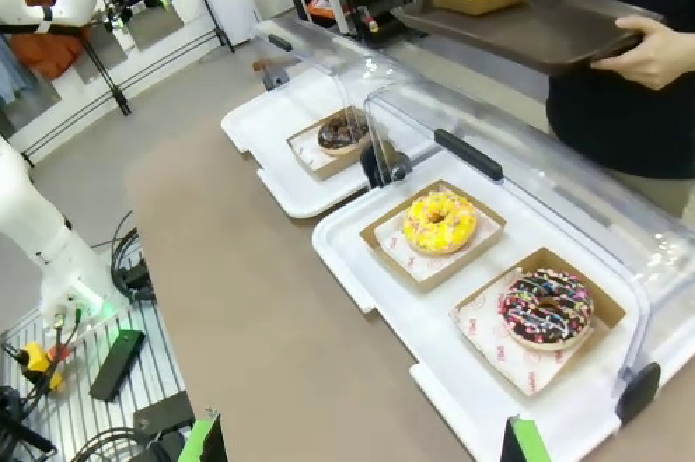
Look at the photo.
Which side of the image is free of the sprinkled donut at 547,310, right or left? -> left
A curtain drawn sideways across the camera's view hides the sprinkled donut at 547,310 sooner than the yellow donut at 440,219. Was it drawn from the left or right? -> right
